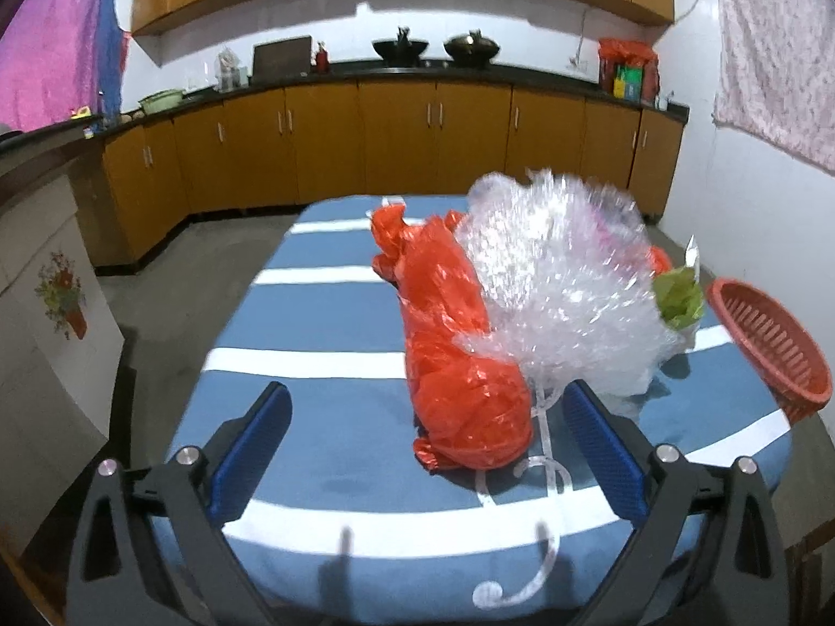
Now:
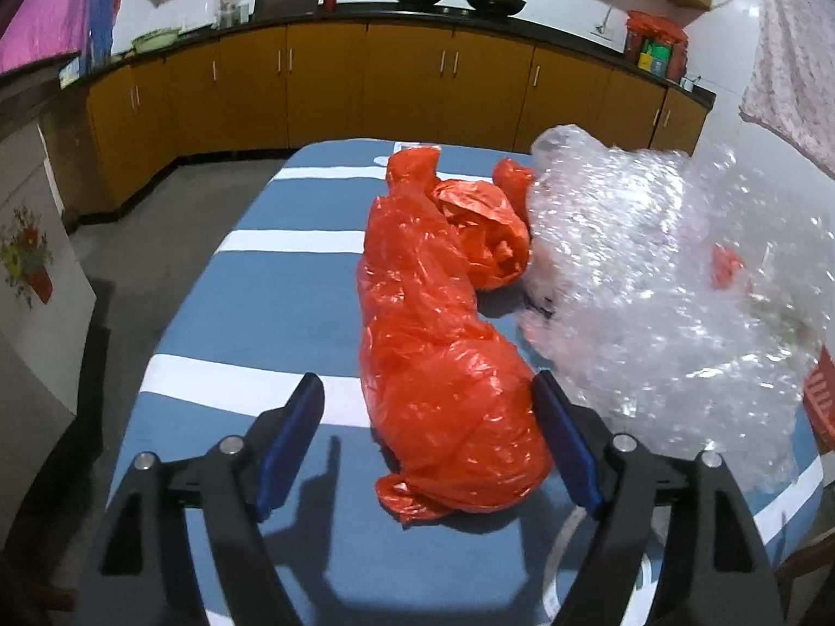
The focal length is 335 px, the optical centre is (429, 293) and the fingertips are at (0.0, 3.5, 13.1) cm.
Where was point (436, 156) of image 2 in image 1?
[402, 209]
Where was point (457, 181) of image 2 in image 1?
[412, 224]
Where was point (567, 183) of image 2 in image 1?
[478, 221]
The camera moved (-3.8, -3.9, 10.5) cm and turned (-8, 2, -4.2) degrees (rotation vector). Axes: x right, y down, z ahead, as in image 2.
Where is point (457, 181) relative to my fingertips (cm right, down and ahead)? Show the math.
Same point in image 1: (412, 224)
Lens distortion: small
With the camera's turn undone = (412, 224) rotated by (8, -2, 4.2) degrees = (406, 172)
Parallax in x = 406 − 457 = -51 px
Pixels from centre = 406 − 429 = -23 px
Depth = (focal length × move right − pixels from centre × move ahead) / parallax = (335 × (-3.8) − (-23) × 10.5) / (-51) = (-1273 − (-241.5)) / (-51) = -1031.5 / (-51) = 20.2 cm
Right of the camera ≈ 1.8 cm
Down from the camera ≈ -7.0 cm
From the fingertips = (right, down, depth) − fingertips = (1.8, -7.0, 20.2) − (0.0, 3.5, 13.1) = (1.8, -10.5, 7.1) cm
Is that point where the fingertips would close? no
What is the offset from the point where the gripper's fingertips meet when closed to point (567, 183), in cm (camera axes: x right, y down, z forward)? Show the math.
Same point in image 1: (478, 221)
Lens distortion: too large to triangulate
Depth ≈ 17.7 cm
Right of the camera ≈ 8.1 cm
Down from the camera ≈ -6.4 cm
From the fingertips = (right, down, depth) − fingertips = (8.1, -6.4, 17.7) − (0.0, 3.5, 13.1) = (8.1, -9.9, 4.6) cm
Is that point where the fingertips would close? no
